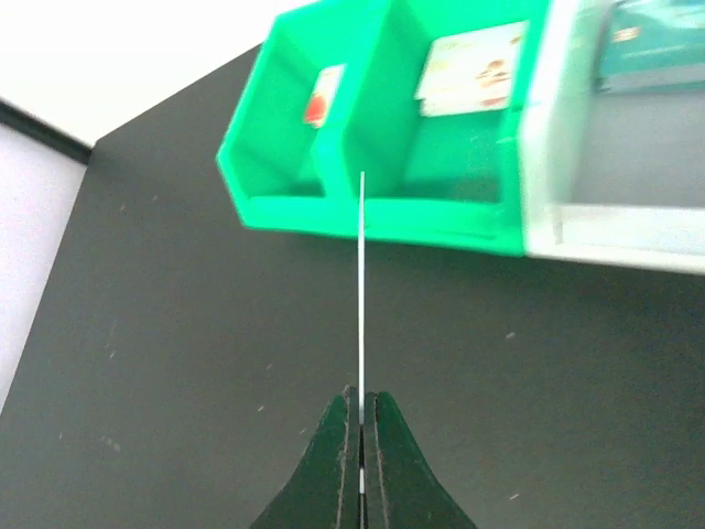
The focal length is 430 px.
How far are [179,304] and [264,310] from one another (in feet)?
0.43

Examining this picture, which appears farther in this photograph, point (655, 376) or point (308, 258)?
point (308, 258)

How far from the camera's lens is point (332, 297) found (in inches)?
13.14

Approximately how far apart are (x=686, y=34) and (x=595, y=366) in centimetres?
18.5

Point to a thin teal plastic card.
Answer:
[361,287]

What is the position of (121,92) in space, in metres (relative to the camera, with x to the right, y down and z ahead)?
(-0.362, -0.278, 0.683)

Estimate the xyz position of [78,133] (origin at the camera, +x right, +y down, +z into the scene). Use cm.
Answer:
(-50.5, -24.8, 80.1)

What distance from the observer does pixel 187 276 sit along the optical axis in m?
0.46

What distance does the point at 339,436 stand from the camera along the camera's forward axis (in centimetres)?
7.4

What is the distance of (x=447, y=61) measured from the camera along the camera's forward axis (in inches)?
12.45

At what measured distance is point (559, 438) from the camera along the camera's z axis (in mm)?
215

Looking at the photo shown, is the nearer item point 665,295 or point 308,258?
point 665,295

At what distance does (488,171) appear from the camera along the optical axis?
0.944ft

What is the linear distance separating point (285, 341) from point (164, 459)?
0.16 m

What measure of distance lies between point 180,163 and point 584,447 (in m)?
0.53

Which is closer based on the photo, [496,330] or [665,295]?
[665,295]

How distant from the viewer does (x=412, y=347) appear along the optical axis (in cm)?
28.0

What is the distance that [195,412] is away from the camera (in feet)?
1.24
